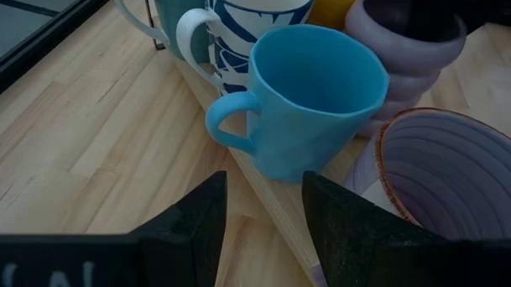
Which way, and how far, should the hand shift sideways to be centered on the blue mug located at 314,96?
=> Right by 4.6 centimeters
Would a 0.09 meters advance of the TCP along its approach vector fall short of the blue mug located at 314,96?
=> Yep
